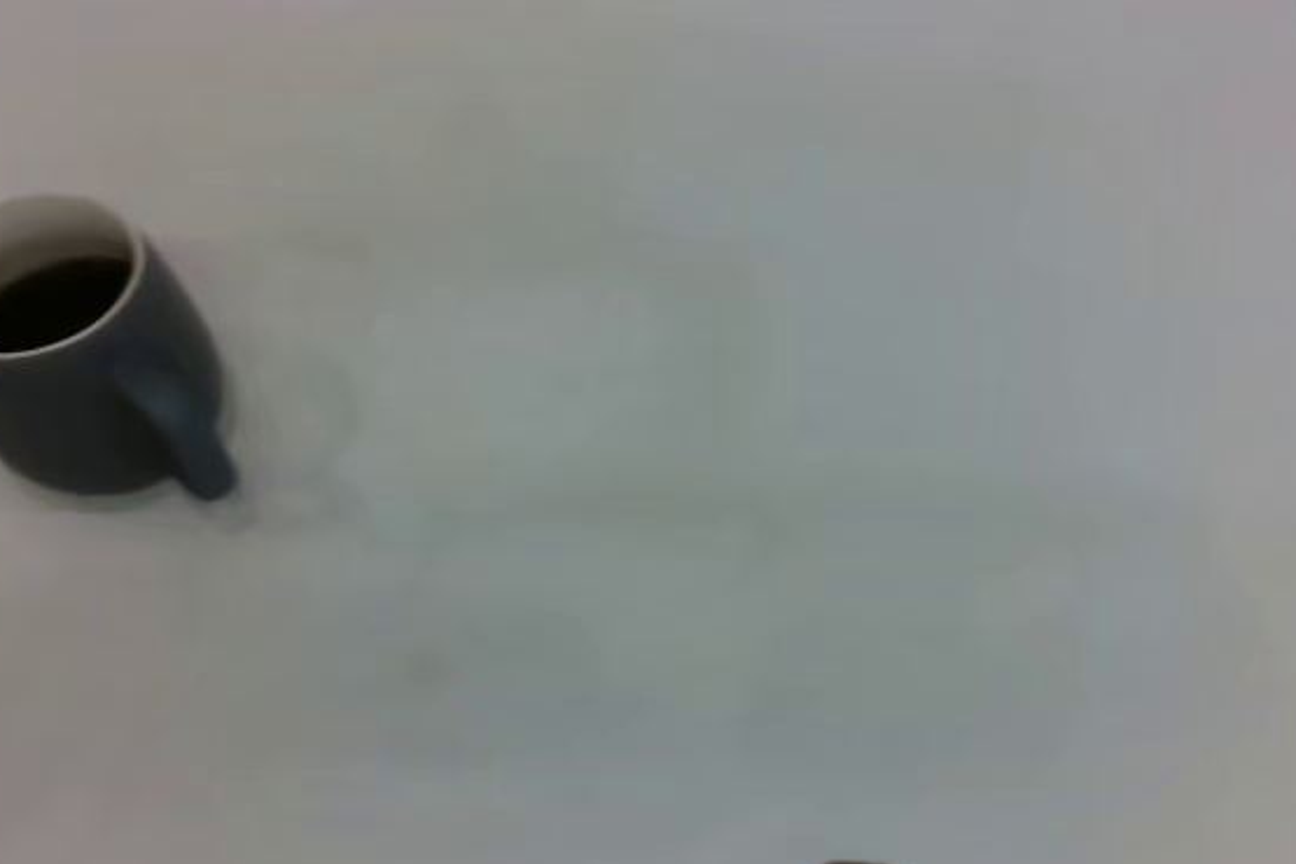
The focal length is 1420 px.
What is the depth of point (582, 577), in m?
0.547
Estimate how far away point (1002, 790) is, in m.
0.505
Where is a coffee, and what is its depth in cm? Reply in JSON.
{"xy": [64, 297], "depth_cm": 54.1}
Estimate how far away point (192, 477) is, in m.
0.543
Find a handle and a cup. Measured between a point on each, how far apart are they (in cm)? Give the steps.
Handle: pixel (204, 472), depth ≈ 54.3 cm
Cup: pixel (75, 351), depth ≈ 49.5 cm
Gap across the image ≈ 4.8 cm
Depth gap = 54.3 - 49.5 = 4.8 cm
Straight-line distance = √(gap across the image² + depth gap²) = √(4.8² + 4.8²) = 6.8 cm
